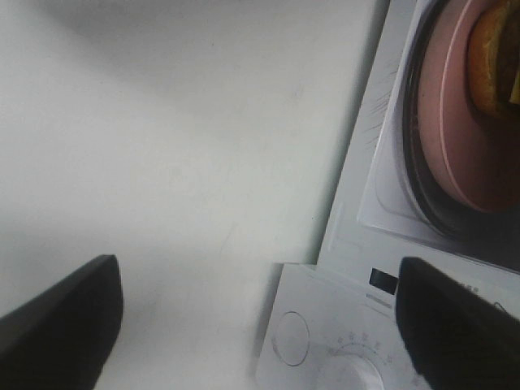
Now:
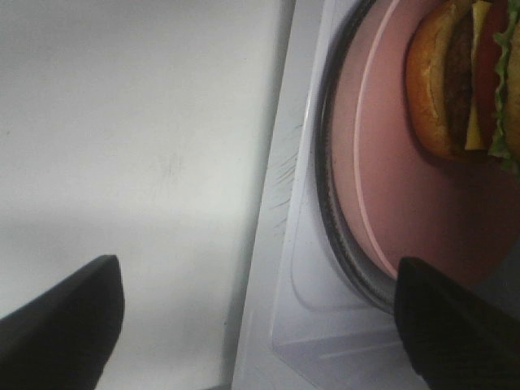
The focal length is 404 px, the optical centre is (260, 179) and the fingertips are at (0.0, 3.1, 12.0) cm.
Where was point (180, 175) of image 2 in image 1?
[301, 99]
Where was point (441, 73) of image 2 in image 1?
[496, 48]
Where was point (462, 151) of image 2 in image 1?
[504, 107]
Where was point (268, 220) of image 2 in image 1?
[361, 139]
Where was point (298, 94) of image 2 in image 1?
[395, 49]
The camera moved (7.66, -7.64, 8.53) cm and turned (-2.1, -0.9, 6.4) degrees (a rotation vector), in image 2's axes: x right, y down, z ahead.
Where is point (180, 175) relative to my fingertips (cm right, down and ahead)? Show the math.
In image 1: (301, 99)
Lens distortion: small
Without the rotation = (301, 99) rotated by (2.1, 0.9, -6.4) degrees = (298, 79)
Disparity in x = 298 - 180 = 118 px
Pixels from centre = 298 - 260 = 38 px
Depth = (focal length * move right - pixels from centre * move ahead) / disparity = (404 * 7.66 - 38 * 8.53) / 118 = (3094.64 - 324.14) / 118 = 2770.5 / 118 = 23.5 cm
Right of the camera = (x - centre x) * depth / focal length = (180 - 260) * 23.5 / 404 = -4.7 cm
Down from the camera = (y - centre y) * depth / focal length = (175 - 179) * 23.5 / 404 = -0.2 cm
Offset = (right, down, depth) - fingertips = (-4.7, -0.2, 23.5) - (0.0, 3.1, 12.0) = (-4.7, -3.3, 11.5) cm
Is that point where the fingertips would close? no
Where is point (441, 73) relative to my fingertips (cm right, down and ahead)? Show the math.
In image 1: (496, 48)
Lens distortion: small
Without the rotation = (496, 48) rotated by (2.1, 0.9, -6.4) degrees = (491, 4)
Disparity in y = 4 - 73 = -69 px
Pixels from centre = 4 - 179 = -175 px
Depth = (focal length * move down - pixels from centre * move ahead) / disparity = (404 * (-7.64) - (-175) * 8.53) / (-69) = (-3086.56 - (-1492.75)) / (-69) = -1593.81 / (-69) = 23.1 cm
Right of the camera = (x - centre x) * depth / focal length = (441 - 260) * 23.1 / 404 = 10.3 cm
Down from the camera = (y - centre y) * depth / focal length = (73 - 179) * 23.1 / 404 = -6.1 cm
Offset = (right, down, depth) - fingertips = (10.3, -6.1, 23.1) - (0.0, 3.1, 12.0) = (10.3, -9.2, 11.1) cm
Is that point where the fingertips would close? no
